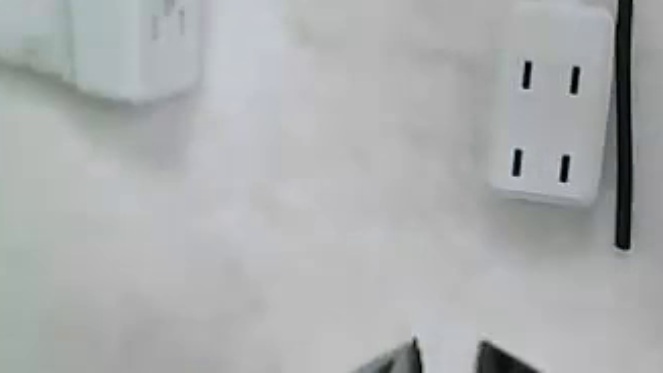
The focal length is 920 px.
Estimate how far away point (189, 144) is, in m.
0.238
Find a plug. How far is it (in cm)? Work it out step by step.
Position in the image: (554, 67)
Edge pixels: (499, 82), (610, 95)
Apparent span = √((610 - 499)² + (95 - 82)²) = 112 px
True span ≈ 2.7 cm
Depth = focal length · true span / apparent span = 920 · 2.7 / 112 = 22.2 cm
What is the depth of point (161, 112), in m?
0.237
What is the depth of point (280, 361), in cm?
25.0
